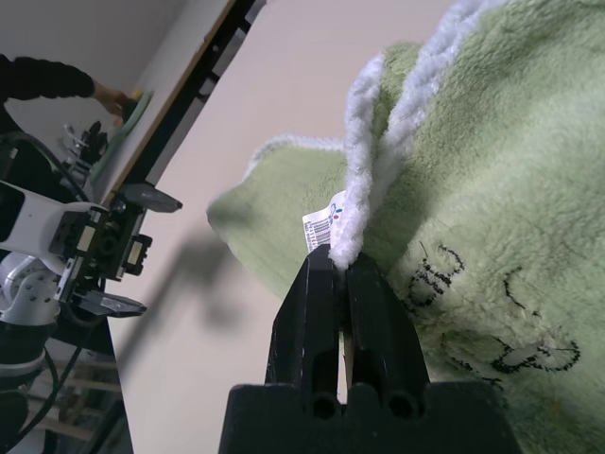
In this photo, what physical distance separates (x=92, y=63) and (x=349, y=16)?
7.192 feet

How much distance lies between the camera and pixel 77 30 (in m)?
2.017

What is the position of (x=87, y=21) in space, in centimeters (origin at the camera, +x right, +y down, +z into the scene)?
(-114.3, -113.7, 201.5)

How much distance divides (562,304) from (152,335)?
388 millimetres

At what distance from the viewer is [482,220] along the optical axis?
0.415ft

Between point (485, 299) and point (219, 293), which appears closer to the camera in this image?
point (485, 299)

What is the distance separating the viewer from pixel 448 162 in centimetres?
14.9

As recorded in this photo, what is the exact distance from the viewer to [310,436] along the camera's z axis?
0.058m

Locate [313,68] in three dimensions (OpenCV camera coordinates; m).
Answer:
(0.020, -0.188, 0.436)

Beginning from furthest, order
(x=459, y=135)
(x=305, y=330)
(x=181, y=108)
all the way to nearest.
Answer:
(x=181, y=108)
(x=459, y=135)
(x=305, y=330)

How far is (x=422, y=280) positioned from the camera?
0.440 ft

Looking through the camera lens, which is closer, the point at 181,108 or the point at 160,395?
the point at 160,395

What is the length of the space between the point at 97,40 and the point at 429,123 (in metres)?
2.470

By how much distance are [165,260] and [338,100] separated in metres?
0.289

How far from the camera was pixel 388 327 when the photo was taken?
0.089 meters

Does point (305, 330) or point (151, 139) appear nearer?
point (305, 330)

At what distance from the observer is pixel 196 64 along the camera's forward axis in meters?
1.180

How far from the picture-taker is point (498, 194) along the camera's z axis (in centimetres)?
12.8

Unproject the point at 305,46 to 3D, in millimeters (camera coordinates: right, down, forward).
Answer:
(13, -238, 485)

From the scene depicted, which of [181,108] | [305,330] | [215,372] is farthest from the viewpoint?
[181,108]

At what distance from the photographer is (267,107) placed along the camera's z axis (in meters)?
0.475

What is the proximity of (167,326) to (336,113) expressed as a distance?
0.904 ft

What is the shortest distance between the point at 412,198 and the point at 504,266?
0.046 meters
